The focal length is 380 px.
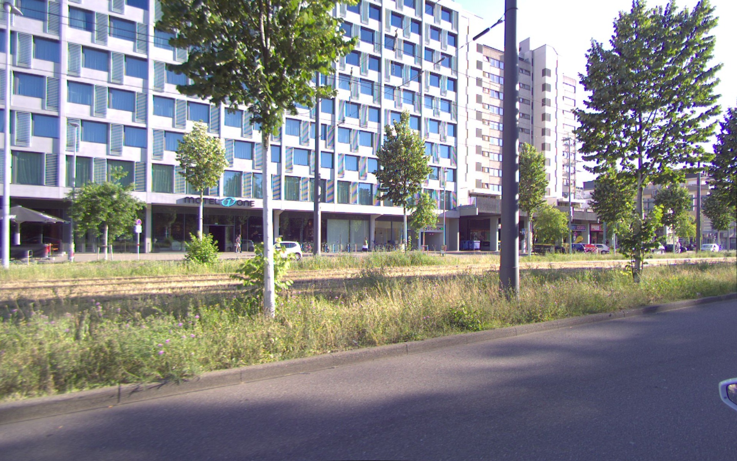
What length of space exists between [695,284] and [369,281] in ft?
27.6

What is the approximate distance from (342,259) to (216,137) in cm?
727

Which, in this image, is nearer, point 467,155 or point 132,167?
point 132,167

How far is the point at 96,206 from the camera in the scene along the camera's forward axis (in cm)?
2438

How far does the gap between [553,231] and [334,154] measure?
2958cm

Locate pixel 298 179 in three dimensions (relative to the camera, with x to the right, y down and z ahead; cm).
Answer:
(-752, -535, 3879)

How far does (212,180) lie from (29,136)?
77.3ft

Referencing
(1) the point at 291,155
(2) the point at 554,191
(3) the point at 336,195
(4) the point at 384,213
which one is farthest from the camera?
(2) the point at 554,191

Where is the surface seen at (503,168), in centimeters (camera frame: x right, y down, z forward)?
(271, -128, 772)

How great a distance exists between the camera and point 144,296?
23.1 ft

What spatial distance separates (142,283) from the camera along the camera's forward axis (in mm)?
9606

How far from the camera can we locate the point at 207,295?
698 cm

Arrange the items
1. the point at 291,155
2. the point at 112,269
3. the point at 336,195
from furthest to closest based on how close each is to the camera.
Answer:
the point at 336,195
the point at 291,155
the point at 112,269

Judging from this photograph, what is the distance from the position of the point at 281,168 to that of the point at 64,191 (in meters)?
17.2

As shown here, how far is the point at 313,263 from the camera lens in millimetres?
15470

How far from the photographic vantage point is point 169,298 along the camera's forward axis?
22.7ft

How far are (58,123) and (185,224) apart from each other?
52538 millimetres

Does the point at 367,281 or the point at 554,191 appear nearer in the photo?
the point at 367,281

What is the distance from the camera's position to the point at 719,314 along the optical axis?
292 inches

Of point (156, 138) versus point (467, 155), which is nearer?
point (156, 138)

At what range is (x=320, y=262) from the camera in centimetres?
1591

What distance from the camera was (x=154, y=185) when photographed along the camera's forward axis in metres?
32.5

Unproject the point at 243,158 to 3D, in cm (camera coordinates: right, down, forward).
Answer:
(-1211, -680, 3587)
